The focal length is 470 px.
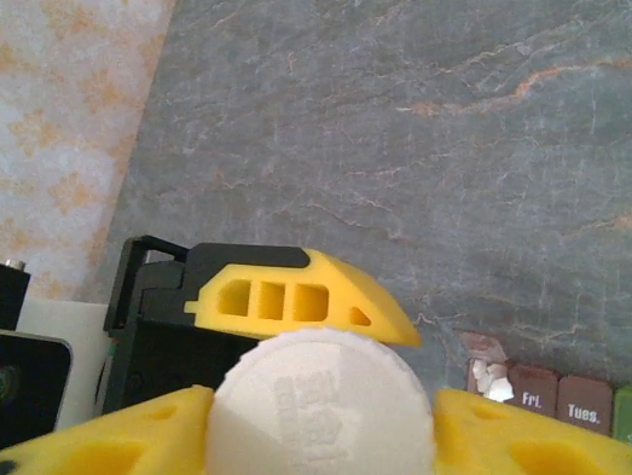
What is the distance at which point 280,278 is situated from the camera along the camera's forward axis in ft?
0.451

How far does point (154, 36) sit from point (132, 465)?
26.34 inches

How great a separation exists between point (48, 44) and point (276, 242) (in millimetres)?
372

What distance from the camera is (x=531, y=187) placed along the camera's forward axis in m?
0.317

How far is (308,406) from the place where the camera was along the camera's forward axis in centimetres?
8.2

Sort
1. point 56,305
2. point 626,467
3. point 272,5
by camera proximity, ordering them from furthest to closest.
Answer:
point 272,5 > point 56,305 > point 626,467

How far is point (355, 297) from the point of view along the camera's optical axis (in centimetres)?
13.1

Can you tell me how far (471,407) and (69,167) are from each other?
65.7cm

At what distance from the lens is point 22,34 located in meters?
0.529

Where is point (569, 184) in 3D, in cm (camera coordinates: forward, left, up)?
(30.3, -16.6, 3.5)

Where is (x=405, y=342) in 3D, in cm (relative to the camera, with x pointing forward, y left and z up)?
(12.9, -2.5, -2.9)

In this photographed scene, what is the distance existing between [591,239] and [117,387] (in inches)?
11.07

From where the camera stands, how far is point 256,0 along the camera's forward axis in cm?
49.3

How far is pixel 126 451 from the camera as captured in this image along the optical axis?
7.1cm

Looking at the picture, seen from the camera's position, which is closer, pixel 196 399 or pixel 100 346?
pixel 196 399

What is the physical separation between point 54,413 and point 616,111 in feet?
1.085

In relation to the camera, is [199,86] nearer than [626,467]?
No

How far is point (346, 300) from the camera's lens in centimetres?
13.1

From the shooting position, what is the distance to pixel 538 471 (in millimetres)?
71

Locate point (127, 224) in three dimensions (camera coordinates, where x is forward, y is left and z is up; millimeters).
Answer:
(606, 240, 17)

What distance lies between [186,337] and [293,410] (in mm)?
91

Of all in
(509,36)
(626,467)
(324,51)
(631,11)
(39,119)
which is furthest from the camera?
(39,119)
